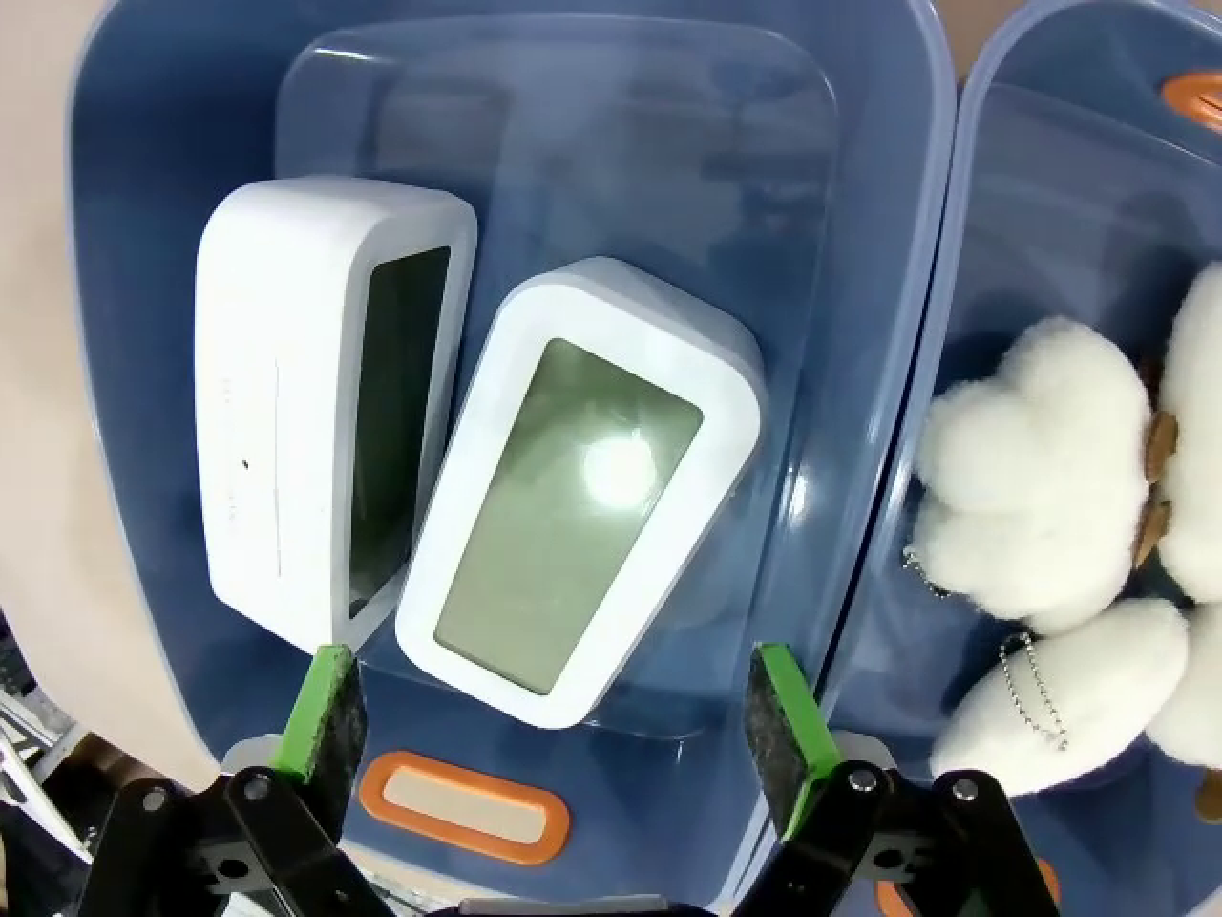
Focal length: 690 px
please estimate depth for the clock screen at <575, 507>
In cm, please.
17.8 cm.

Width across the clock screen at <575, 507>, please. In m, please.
0.040 m.

